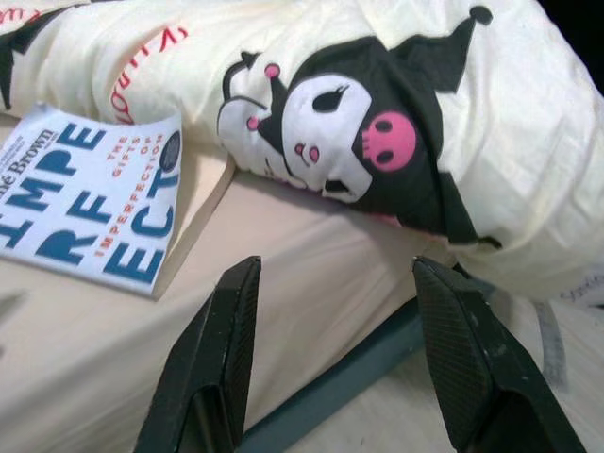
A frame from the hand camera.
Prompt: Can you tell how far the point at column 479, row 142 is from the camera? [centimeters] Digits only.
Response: 25.0

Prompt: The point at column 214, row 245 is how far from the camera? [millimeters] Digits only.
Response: 289

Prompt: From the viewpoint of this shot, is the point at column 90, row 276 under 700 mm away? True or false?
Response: True

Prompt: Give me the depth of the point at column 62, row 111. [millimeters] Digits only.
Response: 384

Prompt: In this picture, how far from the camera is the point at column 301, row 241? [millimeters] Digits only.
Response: 298

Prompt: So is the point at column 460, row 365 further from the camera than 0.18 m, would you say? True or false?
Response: False

